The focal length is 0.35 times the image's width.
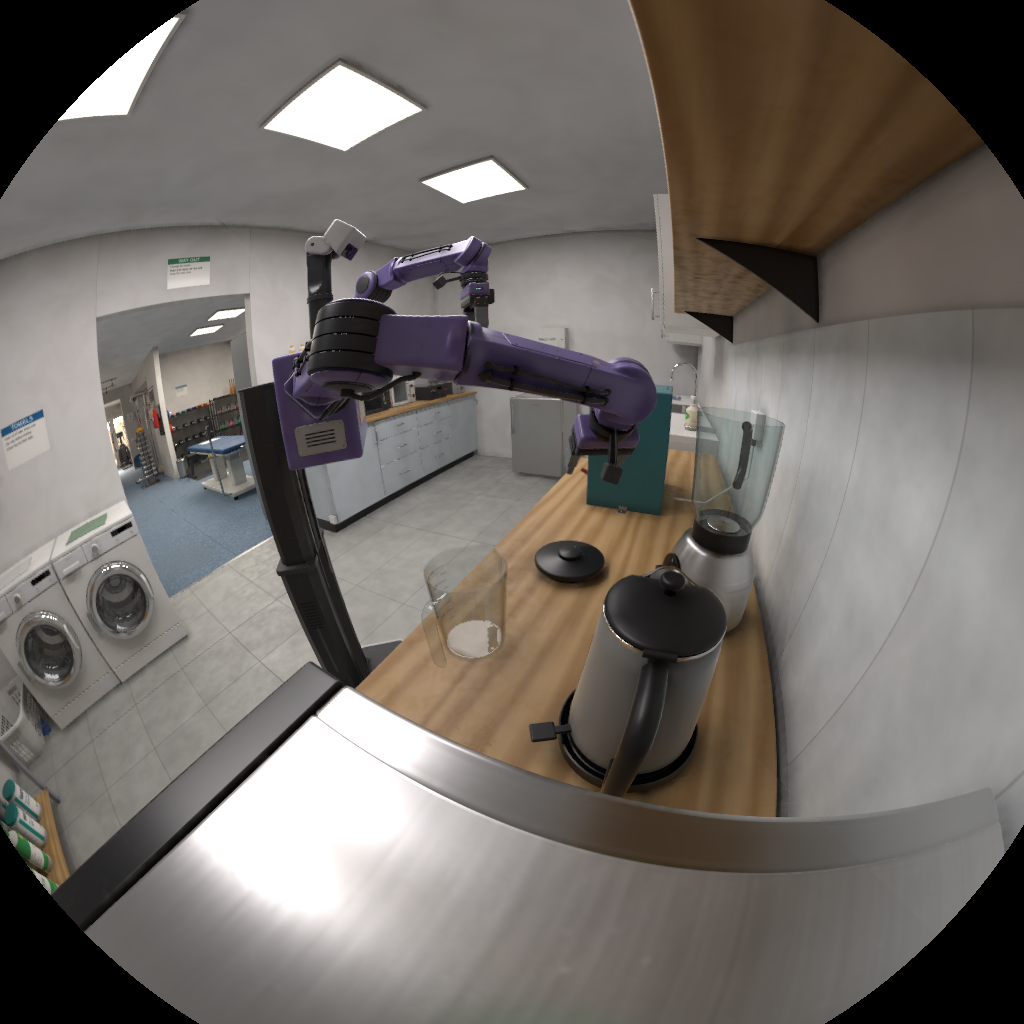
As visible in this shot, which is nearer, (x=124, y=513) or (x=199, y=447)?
(x=124, y=513)

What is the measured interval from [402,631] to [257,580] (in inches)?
52.14

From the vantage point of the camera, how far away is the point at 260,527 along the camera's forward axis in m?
2.919

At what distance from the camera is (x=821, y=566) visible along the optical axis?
14.55 inches

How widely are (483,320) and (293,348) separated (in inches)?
102.30

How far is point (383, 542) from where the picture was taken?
8.607ft

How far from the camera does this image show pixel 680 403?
2774mm

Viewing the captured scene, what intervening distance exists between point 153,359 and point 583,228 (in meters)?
7.678

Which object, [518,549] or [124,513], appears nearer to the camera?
[518,549]

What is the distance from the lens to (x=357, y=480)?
9.271 ft

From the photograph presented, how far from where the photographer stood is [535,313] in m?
3.645

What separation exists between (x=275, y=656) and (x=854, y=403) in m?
2.248

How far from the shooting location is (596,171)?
66.52 inches

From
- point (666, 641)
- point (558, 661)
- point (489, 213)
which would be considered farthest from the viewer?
point (489, 213)

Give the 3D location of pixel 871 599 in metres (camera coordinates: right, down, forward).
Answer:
(0.368, 0.090, 0.231)

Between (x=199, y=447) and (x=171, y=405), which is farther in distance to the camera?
(x=171, y=405)

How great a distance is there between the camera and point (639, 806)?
3.67 inches

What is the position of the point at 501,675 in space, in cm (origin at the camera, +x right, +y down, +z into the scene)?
(-1.5, 24.1, 49.6)

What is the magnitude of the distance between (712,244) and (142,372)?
36.091 feet

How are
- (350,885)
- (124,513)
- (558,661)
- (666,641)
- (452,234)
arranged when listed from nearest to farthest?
(350,885) → (666,641) → (558,661) → (124,513) → (452,234)

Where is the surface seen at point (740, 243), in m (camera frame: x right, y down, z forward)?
(0.373, -0.439, 0.391)

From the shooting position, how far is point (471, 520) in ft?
9.594

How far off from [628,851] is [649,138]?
2.633 m
